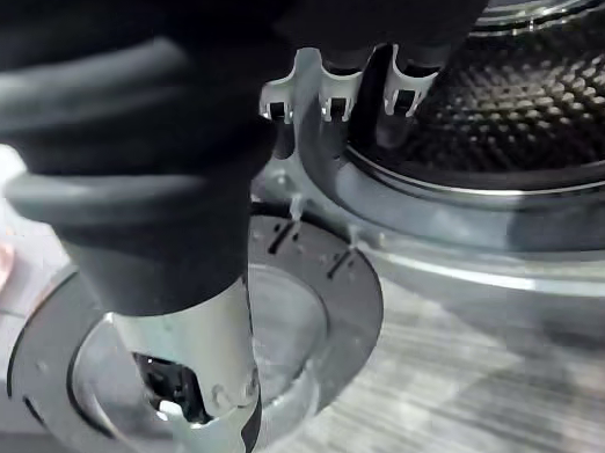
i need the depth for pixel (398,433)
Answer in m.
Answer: 0.695 m
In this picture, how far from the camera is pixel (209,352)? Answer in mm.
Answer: 65 mm
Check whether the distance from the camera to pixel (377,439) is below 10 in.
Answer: no
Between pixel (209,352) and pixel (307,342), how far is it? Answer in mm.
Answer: 406 mm
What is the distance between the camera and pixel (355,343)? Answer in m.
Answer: 0.471 m
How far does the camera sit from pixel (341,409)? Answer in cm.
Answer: 81.7 cm
